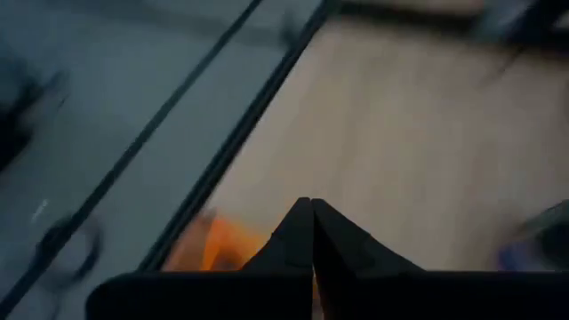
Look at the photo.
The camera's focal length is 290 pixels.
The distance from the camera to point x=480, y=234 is 13.7 inches.
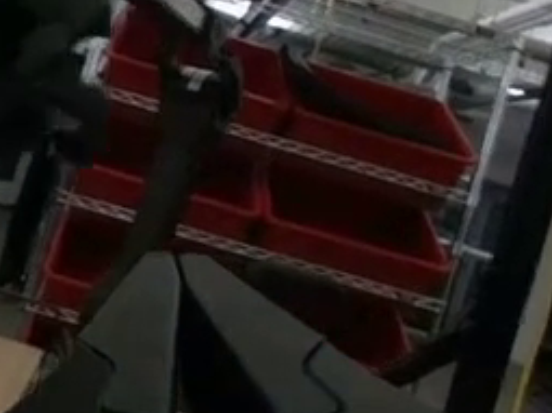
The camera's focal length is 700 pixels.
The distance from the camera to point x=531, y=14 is 170.2 inches.
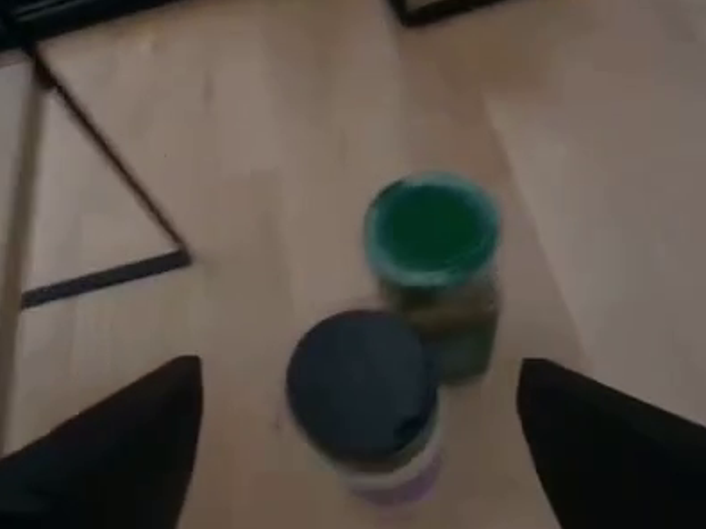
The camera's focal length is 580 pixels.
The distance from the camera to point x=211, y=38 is 17.0 inches.
